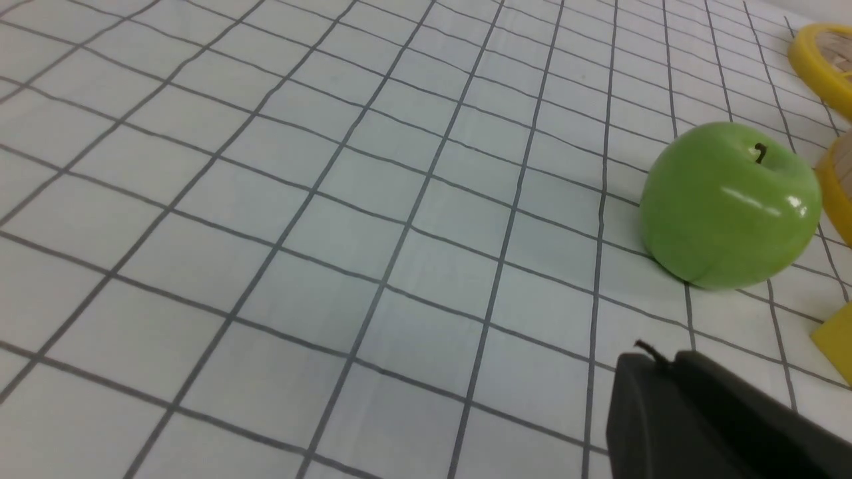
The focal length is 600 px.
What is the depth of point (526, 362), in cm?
25.3
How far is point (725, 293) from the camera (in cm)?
31.5
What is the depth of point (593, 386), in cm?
25.3
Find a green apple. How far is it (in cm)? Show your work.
Location: (732, 197)
Edges: (656, 162), (797, 256)
Size in pixels = sqrt((797 - 656)^2 + (256 - 162)^2) = 169 px
Real size: about 7.7 cm
Depth = focal length * real size / size in pixels = 600 * 7.7 / 169 = 27.3 cm
